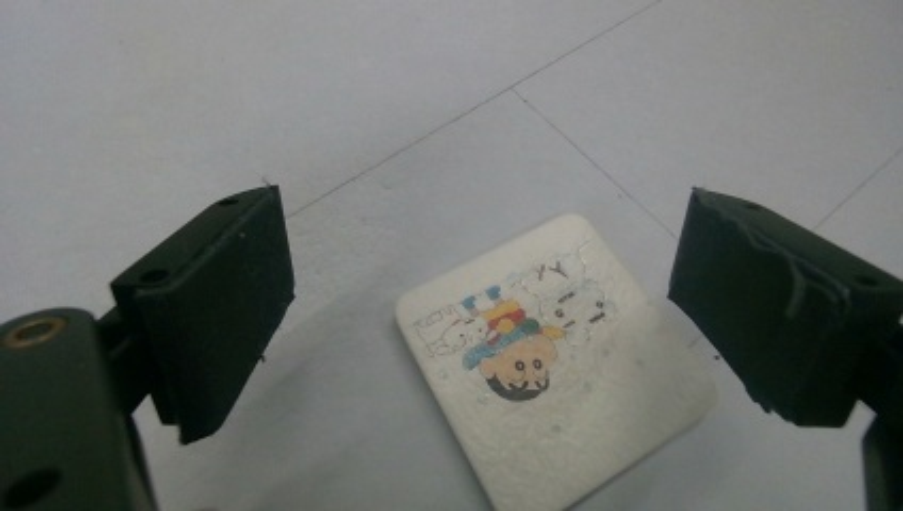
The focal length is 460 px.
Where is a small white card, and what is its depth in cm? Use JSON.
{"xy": [569, 384], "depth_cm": 10.7}
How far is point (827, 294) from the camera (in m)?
0.061
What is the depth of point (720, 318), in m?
0.082
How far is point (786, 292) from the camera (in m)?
0.067
